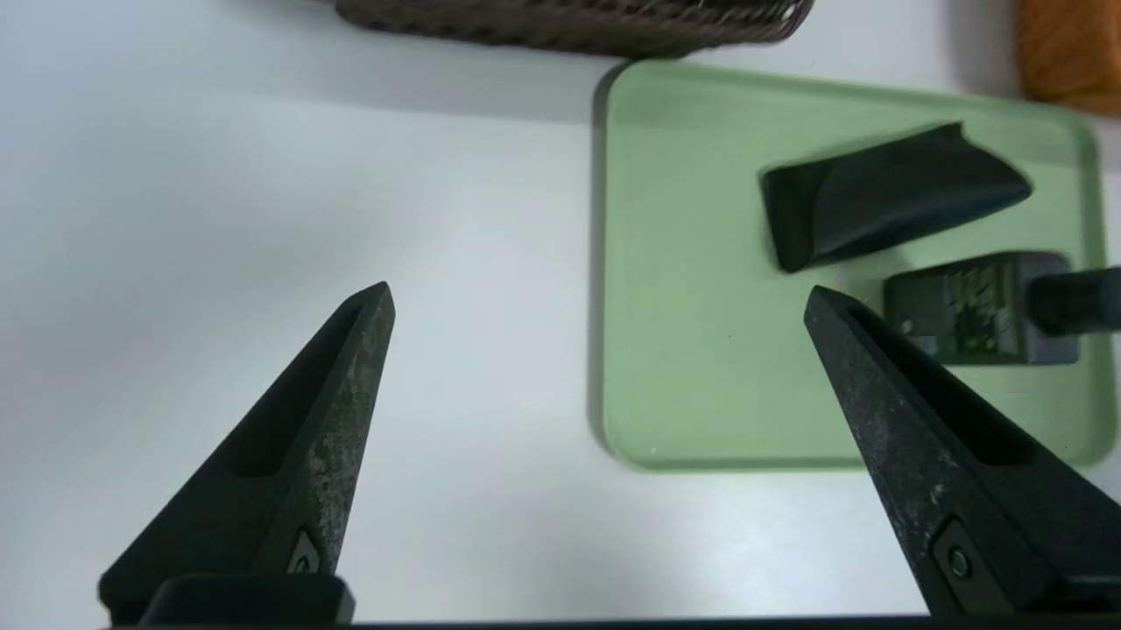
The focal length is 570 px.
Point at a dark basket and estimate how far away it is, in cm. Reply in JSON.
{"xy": [671, 31], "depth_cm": 29.0}
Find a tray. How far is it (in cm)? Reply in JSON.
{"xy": [718, 392], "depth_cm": 36.9}
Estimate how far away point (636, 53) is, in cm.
36.9
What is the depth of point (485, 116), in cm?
36.5
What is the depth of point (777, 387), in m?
0.376
